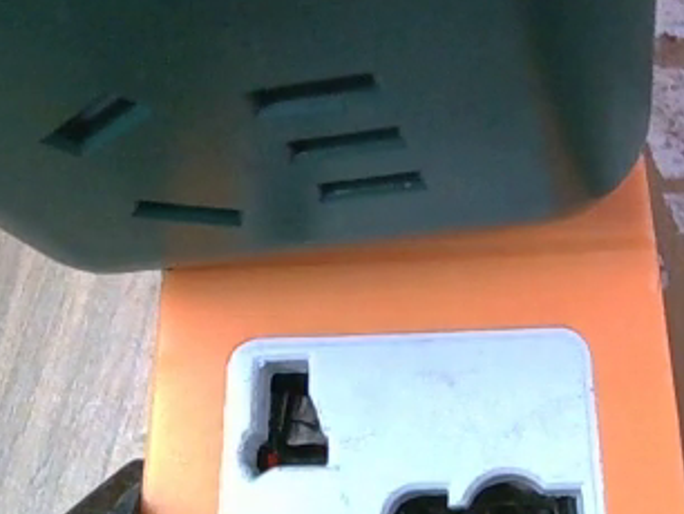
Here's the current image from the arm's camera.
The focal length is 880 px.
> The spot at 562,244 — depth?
80 millimetres.
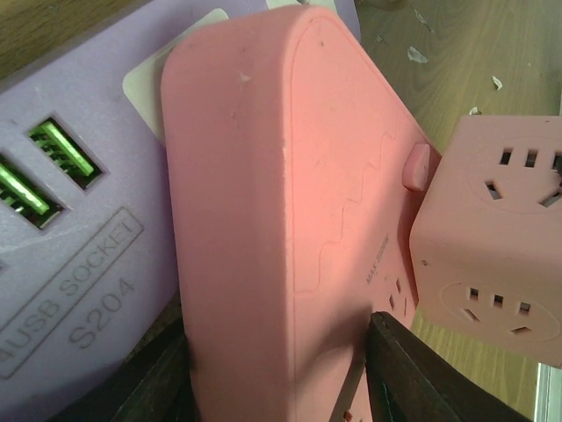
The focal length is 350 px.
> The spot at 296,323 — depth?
62 millimetres.
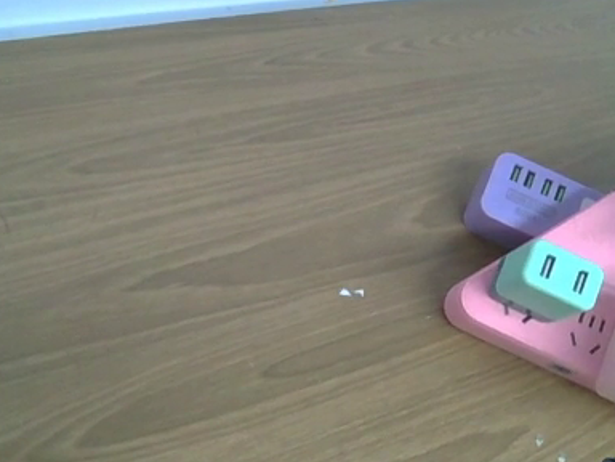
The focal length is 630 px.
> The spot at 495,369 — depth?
367 millimetres.
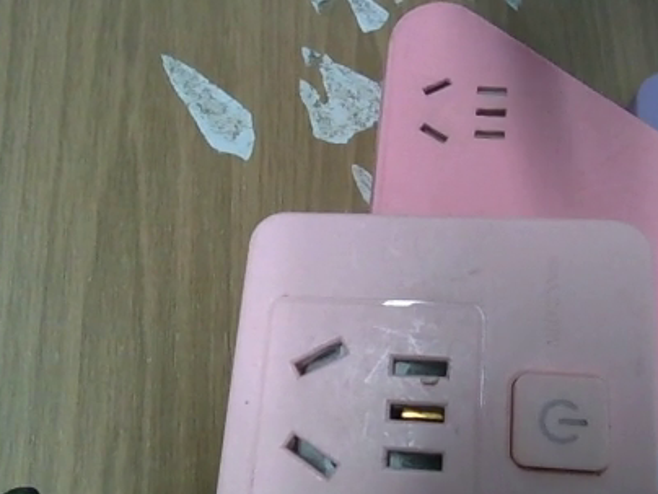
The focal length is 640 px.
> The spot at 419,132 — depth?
166 millimetres.
